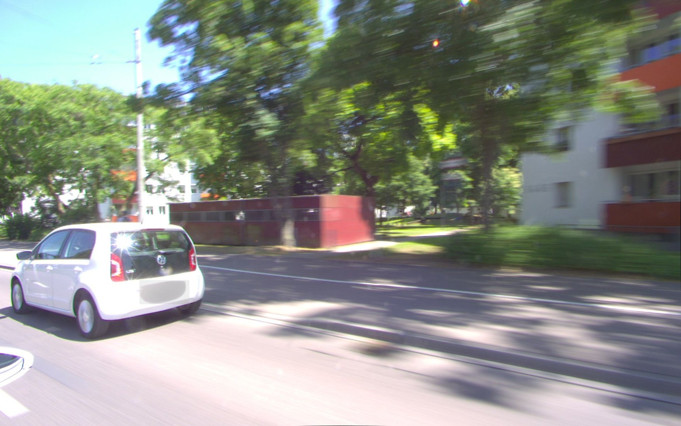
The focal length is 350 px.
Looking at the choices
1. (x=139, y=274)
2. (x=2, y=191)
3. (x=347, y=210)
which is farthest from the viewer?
(x=2, y=191)

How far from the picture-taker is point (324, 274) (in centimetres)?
844

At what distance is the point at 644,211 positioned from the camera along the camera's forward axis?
14.0 meters

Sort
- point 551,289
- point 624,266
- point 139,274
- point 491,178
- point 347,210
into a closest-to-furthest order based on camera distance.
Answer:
point 139,274 → point 551,289 → point 624,266 → point 491,178 → point 347,210

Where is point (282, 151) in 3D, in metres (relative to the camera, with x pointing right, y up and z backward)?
(-2.34, 2.61, -13.86)

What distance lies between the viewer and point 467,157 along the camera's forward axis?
123 feet

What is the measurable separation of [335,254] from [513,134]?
6912 mm

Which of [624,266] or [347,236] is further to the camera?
[347,236]

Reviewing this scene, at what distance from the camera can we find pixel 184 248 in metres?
5.07

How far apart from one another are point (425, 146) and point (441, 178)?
15593 mm

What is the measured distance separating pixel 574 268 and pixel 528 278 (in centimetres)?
135

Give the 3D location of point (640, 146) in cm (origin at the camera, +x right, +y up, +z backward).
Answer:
(1212, 282, -1407)

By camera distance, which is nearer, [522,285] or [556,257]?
[522,285]

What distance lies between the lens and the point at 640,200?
15.1 m

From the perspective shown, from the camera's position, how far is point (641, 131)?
1507 cm

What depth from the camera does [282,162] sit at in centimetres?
1384

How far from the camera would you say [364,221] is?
18.2 m

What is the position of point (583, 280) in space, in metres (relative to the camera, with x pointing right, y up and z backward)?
(4.85, -1.16, -6.95)

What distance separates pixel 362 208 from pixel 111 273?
1424cm

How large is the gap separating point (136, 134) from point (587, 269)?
20.5m

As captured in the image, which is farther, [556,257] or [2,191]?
[2,191]

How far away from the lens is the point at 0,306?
6167mm

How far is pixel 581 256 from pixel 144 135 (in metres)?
22.4
